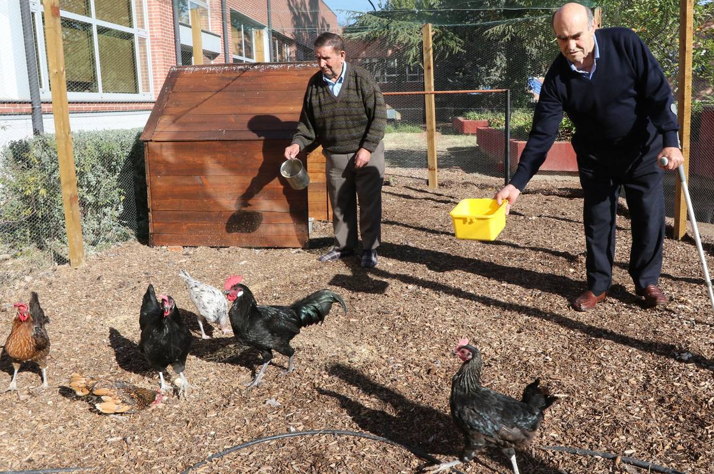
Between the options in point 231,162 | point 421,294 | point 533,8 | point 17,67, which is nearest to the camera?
point 421,294

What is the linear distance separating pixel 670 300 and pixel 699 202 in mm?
4807

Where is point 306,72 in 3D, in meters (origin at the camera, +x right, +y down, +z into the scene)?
(-0.56, -1.84, 6.53)

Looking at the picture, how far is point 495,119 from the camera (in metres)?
16.0

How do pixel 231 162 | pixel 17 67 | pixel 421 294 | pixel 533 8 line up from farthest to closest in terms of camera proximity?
pixel 533 8 > pixel 17 67 > pixel 231 162 > pixel 421 294

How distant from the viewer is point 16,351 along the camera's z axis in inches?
130

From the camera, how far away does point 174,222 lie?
20.5 ft

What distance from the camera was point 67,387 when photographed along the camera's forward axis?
342cm

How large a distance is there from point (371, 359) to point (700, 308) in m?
2.39

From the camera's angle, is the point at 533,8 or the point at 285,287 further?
the point at 533,8

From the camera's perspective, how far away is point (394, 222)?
7385 mm

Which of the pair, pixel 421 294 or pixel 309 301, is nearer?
pixel 309 301

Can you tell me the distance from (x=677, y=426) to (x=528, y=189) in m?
6.85

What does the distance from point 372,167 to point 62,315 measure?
277 centimetres

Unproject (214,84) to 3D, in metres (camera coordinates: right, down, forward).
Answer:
(-1.58, -1.70, 6.53)

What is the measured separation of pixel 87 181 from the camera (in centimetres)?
601

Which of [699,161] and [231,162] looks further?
[699,161]

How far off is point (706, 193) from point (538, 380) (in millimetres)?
7871

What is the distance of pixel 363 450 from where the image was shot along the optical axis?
2.71 meters

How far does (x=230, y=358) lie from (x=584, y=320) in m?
2.39

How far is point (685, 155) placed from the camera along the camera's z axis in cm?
599

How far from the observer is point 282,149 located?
5836mm

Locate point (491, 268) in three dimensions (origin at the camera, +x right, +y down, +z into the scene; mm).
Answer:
(1223, 284, 5332)
